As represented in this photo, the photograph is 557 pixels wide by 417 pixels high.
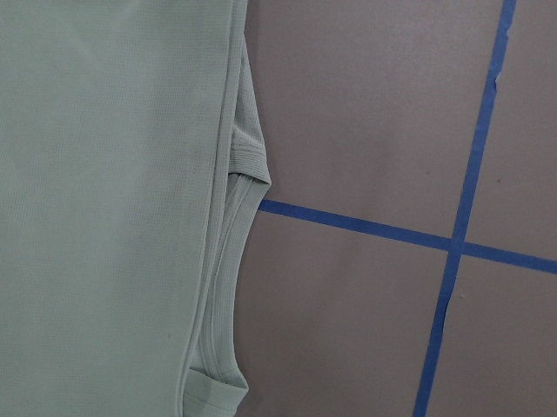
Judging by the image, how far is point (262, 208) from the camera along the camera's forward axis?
320 mm

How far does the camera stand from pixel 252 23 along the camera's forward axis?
0.323 metres

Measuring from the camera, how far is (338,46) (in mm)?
321

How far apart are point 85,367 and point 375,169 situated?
27.9cm

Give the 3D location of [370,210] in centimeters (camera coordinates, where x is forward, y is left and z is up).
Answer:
(31.7, -7.2, -0.3)

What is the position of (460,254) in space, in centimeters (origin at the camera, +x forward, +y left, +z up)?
(31.5, -14.2, -3.7)

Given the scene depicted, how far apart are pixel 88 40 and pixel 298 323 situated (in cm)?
28.4

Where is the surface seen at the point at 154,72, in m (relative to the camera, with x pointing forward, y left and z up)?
(0.323, 0.100, 0.109)

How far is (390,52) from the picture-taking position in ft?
1.048

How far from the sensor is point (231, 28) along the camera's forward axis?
32.2 cm

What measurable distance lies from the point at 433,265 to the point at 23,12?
1.277 feet

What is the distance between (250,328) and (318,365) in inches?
2.38

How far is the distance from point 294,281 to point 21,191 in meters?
0.231

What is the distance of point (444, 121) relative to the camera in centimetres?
31.7

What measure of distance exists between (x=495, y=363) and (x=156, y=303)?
0.884ft

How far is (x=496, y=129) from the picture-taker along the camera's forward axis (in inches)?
12.42

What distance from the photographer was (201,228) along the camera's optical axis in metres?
0.318

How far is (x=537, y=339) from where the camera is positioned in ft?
1.023
